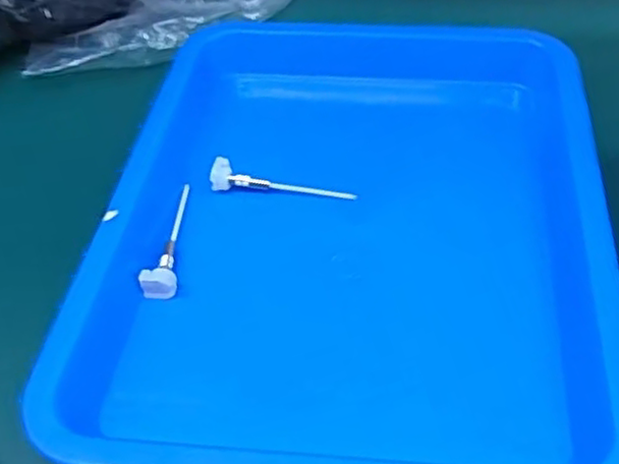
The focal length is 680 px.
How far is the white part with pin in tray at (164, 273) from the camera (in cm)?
37.6
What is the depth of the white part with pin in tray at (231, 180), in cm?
40.4
